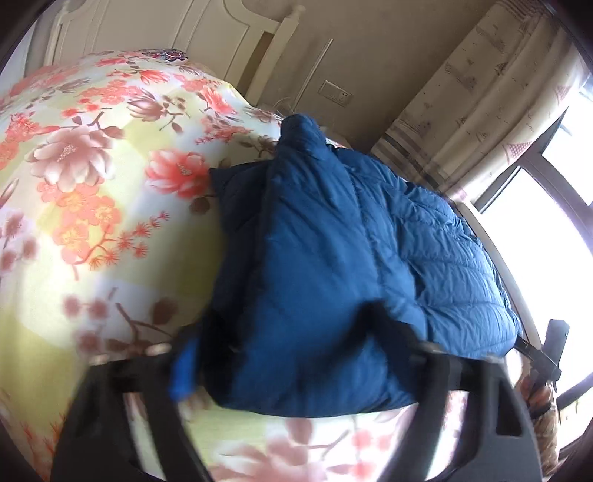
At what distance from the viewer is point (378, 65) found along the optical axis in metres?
0.839

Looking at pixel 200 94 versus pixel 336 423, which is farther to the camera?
pixel 200 94

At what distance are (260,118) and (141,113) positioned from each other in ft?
0.796

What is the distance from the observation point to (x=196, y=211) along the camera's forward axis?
0.174 m

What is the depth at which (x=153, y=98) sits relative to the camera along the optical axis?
19.1 centimetres

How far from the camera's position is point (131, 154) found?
149 mm

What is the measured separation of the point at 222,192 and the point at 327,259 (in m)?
0.112

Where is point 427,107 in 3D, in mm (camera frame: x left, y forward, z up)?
(-594, 762, 618)

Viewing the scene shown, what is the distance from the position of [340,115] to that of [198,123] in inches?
40.89

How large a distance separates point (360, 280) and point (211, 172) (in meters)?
0.167

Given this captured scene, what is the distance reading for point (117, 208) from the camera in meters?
0.126

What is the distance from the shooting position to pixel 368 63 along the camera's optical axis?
0.832 metres

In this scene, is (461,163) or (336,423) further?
(461,163)

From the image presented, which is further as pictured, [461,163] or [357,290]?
[461,163]

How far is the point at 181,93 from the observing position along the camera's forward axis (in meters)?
0.240

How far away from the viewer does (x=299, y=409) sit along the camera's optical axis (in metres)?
0.086

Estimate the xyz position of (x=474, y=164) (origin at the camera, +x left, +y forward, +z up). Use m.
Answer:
(-0.586, 0.545, 0.262)
